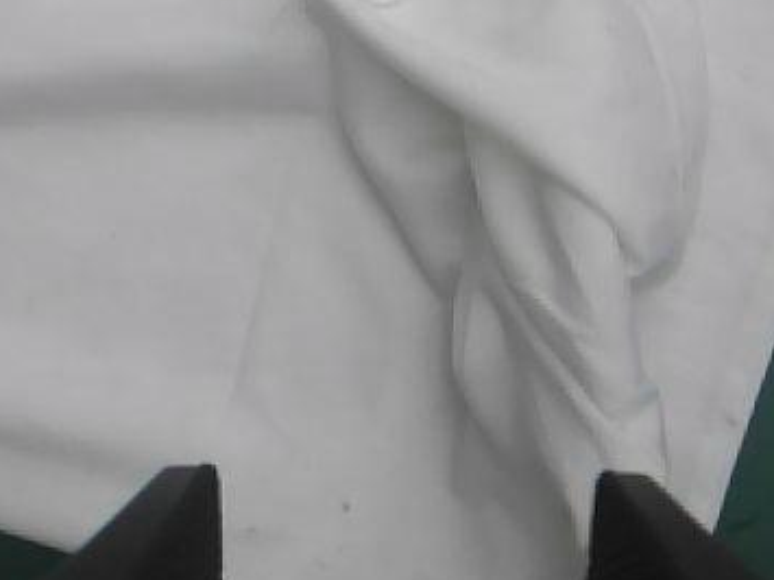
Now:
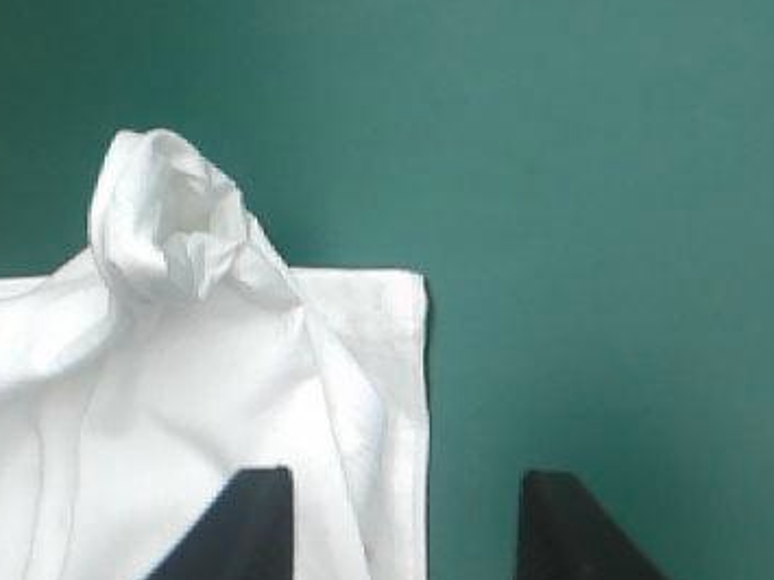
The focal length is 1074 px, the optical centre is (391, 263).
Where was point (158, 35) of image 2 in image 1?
out of view
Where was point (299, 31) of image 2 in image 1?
out of view
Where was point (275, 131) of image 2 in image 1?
out of view
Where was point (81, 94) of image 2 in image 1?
out of view
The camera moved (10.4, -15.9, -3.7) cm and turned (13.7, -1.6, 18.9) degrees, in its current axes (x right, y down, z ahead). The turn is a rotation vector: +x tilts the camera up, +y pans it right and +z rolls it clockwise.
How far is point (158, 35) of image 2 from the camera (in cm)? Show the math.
Same point in image 1: out of view, so can't triangulate
Estimated depth ≈ 36.6 cm
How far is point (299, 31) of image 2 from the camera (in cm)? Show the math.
Same point in image 1: out of view, so can't triangulate
Estimated depth ≈ 35.6 cm
